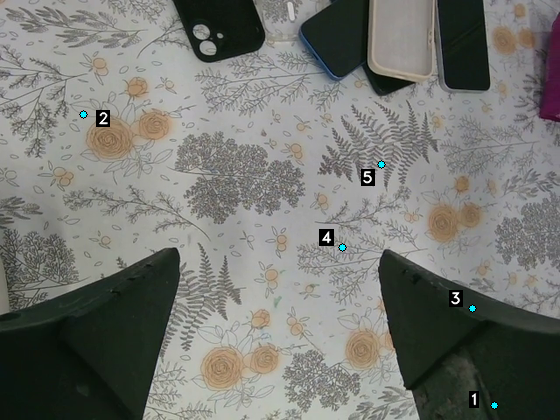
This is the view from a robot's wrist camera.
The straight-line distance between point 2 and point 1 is 0.352 m.
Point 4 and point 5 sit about 0.105 m from each other.
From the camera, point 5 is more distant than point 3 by 0.300 m.
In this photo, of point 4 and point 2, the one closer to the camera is point 2.
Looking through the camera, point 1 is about 0.071 m away.
